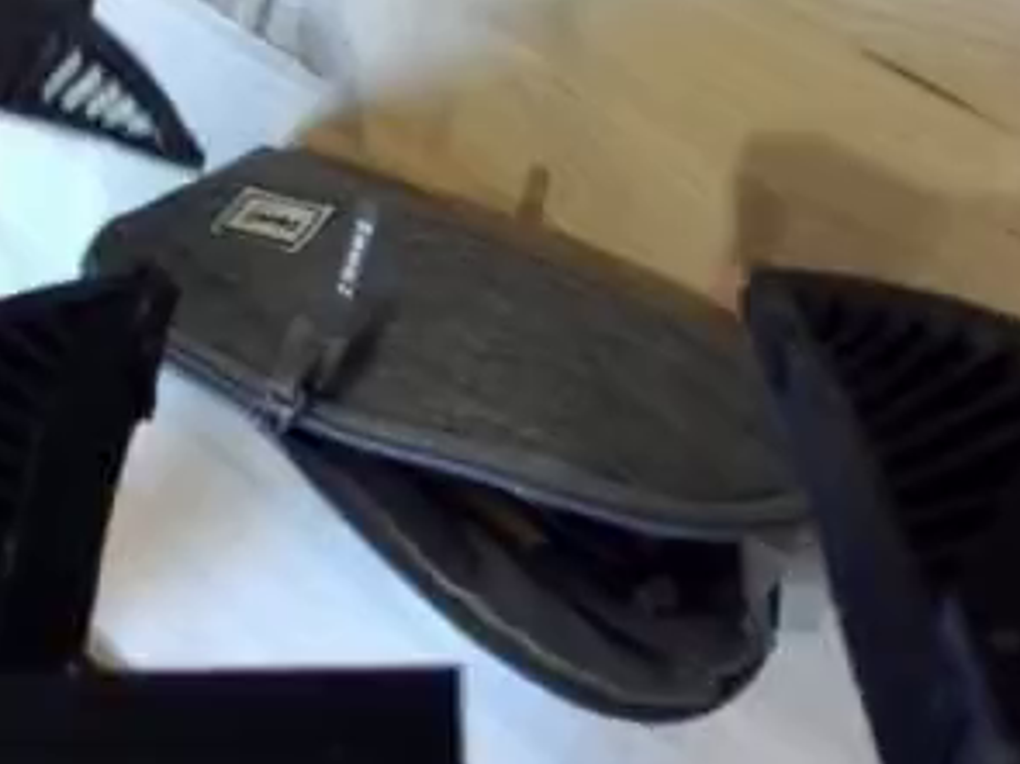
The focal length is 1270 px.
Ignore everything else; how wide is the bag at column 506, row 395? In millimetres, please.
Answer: Maybe 104 mm.
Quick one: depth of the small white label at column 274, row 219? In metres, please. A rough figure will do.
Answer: Roughly 0.40 m.
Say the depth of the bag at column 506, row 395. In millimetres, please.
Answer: The depth is 316 mm.
